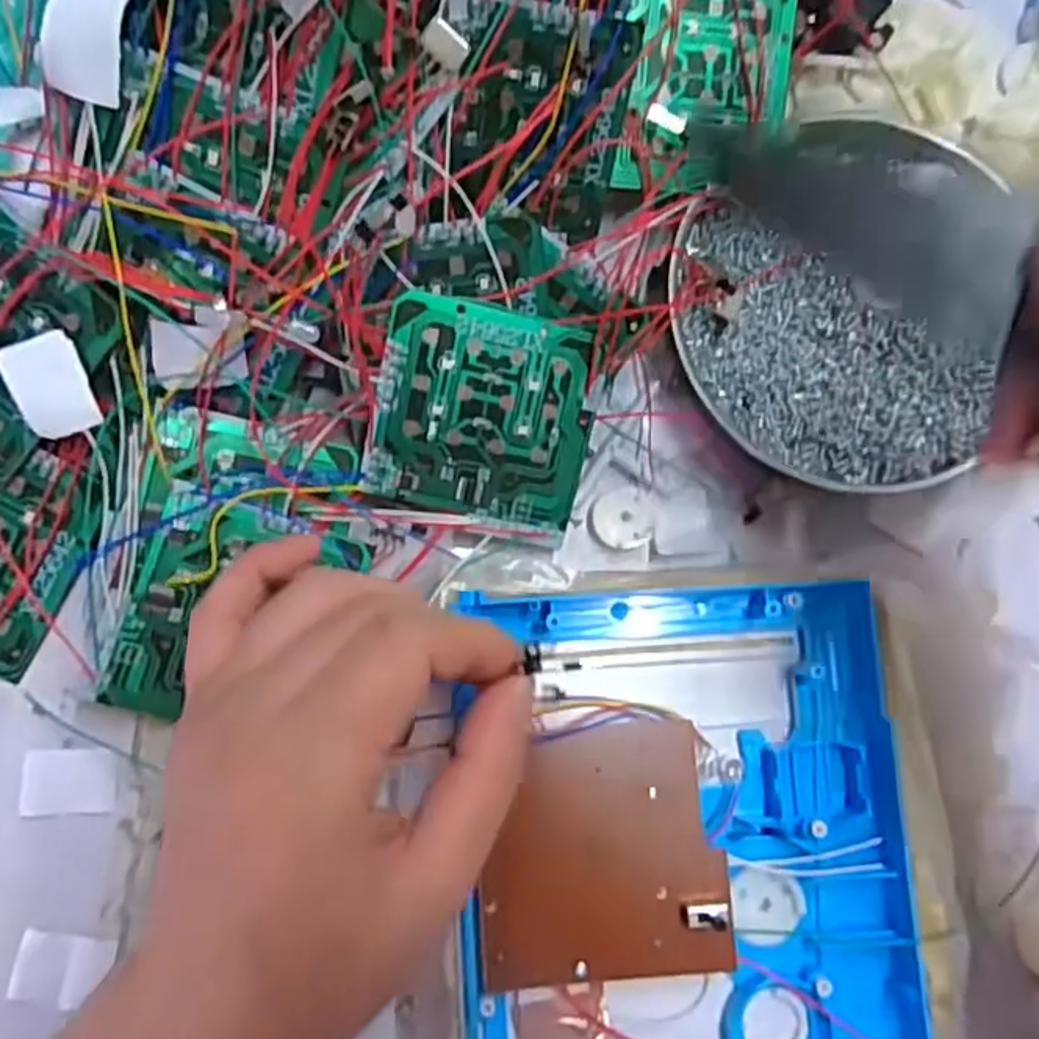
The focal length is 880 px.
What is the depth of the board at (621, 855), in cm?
26.3
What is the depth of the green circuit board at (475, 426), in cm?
29.2
